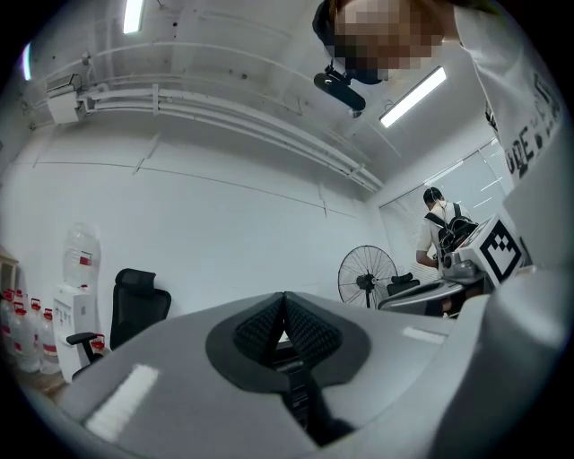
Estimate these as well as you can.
Can you tell how far the spot at [282, 123] is from the camera in m? Just the number.
Answer:
1.36
Looking at this photo, what's the depth of the spot at [324, 136] in m? Just the number.
Answer:
2.30
distance from camera to the spot at [361, 134] in m? Just the number.
Answer:
2.29
Please identify which of the spot at [269, 202] and the spot at [367, 207] is nearest the camera.
Answer:
spot at [269, 202]
How far does the camera sit from the spot at [238, 187] in m? Just the number.
Answer:
1.46
What is the distance between the spot at [367, 207] and the spot at [324, 136], measured point to point in m? Just the number.
Answer:
1.82
distance camera the spot at [254, 175]
Measure in m. Just the number.
Answer:
1.64
